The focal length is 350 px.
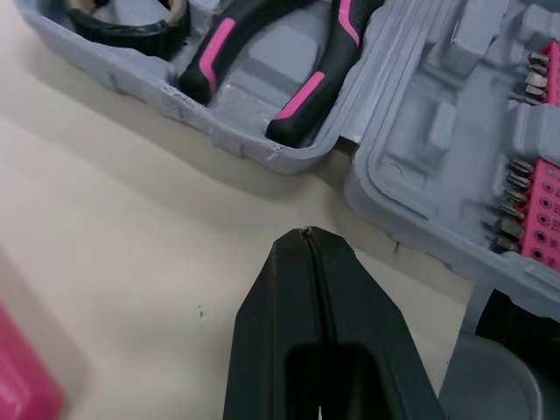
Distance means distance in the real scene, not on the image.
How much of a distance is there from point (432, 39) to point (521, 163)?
65mm

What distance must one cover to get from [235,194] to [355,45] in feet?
0.253

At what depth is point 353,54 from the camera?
0.436 feet

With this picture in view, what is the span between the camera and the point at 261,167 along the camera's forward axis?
0.124 metres

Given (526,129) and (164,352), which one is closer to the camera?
(164,352)

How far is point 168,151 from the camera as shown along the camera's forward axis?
12.1cm

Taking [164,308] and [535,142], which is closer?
[164,308]

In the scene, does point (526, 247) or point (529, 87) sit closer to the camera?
point (526, 247)

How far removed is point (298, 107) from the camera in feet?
0.384

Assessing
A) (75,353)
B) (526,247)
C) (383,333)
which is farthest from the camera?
(526,247)

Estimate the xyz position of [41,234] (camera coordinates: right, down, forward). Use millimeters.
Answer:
(-73, 7, 106)

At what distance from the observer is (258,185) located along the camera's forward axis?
121 millimetres

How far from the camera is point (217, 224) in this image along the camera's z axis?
114 mm

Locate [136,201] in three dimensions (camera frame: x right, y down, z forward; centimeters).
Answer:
(-4.7, -0.3, 11.4)

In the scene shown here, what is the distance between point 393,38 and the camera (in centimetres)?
14.3

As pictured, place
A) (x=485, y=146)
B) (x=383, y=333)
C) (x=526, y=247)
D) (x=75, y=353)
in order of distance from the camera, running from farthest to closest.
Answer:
(x=485, y=146) > (x=526, y=247) > (x=75, y=353) > (x=383, y=333)

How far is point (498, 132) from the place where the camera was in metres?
0.140

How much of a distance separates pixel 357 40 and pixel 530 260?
102 mm

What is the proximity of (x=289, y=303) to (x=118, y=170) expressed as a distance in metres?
0.084

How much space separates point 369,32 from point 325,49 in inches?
0.79

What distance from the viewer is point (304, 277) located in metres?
0.069

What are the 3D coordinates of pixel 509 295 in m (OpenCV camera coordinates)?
(0.080, 0.029, 0.115)
